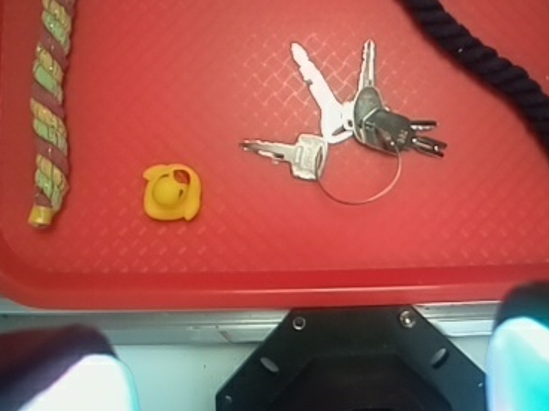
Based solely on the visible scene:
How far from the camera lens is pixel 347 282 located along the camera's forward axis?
0.896 feet

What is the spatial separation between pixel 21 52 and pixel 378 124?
8.54 inches

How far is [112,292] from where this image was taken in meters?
0.281

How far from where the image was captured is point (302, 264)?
11.17 inches

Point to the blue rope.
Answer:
[488,63]

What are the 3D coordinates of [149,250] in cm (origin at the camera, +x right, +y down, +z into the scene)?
(-7.2, 2.6, 28.9)

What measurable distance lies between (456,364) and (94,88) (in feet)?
0.845

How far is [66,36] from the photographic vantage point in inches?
11.24

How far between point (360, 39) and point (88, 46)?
0.162m

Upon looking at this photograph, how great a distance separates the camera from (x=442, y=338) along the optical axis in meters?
0.261

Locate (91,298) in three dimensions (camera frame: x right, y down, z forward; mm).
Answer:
(-102, 52, 282)

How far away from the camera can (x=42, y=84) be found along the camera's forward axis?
0.924 feet

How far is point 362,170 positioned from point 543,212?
0.363 feet

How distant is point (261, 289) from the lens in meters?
0.274

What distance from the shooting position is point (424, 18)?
27.4 centimetres
